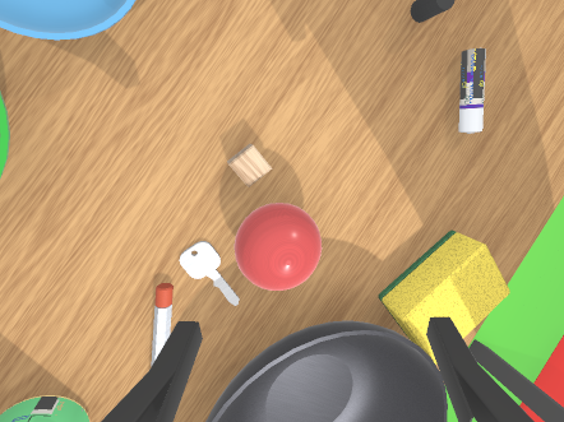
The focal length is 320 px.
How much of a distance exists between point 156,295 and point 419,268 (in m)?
0.20

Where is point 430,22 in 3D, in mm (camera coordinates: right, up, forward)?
(116, 148, 225)

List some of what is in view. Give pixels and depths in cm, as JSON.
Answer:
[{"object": "pencil", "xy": [158, 341], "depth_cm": 23.5}, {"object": "key", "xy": [207, 267], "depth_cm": 23.6}, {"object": "bowl", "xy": [326, 414], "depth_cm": 29.1}, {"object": "battery", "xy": [472, 89], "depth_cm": 22.9}, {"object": "block", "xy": [249, 165], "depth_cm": 20.7}, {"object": "ball", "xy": [277, 246], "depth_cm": 18.7}]

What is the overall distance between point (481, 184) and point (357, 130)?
137 millimetres

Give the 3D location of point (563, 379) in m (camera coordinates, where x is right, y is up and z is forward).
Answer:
(1.573, -0.938, 1.678)

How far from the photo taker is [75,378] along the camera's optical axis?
24.0 centimetres

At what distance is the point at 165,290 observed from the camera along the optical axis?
227 millimetres

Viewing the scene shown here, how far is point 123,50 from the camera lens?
195 millimetres

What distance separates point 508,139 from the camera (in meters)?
0.27

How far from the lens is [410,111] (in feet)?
0.79

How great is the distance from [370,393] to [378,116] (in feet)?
0.79

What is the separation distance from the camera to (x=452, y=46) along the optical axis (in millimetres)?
234

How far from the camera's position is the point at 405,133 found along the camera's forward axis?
0.802 feet

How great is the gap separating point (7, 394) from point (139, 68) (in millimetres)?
219

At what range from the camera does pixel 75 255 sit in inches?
8.66
